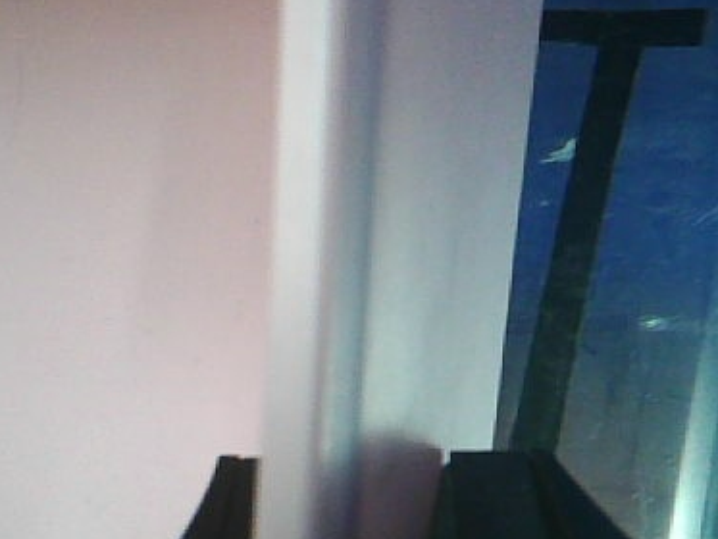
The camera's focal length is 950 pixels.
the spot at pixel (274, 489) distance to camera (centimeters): 8
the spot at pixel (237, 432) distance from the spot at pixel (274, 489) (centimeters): 11
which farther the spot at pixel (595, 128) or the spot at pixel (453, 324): spot at pixel (595, 128)
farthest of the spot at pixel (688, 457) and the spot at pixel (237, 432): spot at pixel (688, 457)
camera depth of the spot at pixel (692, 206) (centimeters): 33
